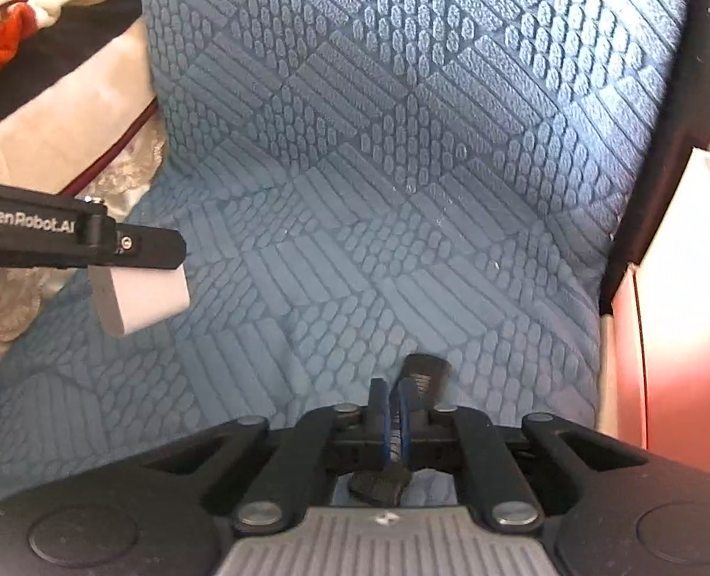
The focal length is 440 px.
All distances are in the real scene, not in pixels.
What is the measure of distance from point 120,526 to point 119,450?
0.570 feet

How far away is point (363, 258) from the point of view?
0.268m

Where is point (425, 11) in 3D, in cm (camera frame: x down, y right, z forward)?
(-14.8, 3.5, 19.6)

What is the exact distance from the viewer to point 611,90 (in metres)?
0.176

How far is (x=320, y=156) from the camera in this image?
11.96 inches

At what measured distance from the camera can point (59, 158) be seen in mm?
241

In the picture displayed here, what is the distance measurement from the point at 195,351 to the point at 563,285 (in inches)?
8.83

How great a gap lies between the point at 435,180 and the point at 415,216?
0.029 meters

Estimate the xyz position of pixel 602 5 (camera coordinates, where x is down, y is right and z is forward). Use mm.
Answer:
(-137, 116, 150)

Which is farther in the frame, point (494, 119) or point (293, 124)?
point (293, 124)

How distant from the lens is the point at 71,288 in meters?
0.260

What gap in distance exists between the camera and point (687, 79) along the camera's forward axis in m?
0.143

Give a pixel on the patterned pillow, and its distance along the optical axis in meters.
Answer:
(47,99), 0.220 meters

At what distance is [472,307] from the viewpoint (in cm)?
24.2

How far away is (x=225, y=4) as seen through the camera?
0.760 ft

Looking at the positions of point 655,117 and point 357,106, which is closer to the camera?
point 655,117

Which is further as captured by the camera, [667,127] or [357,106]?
[357,106]

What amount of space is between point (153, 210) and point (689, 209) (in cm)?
35.1
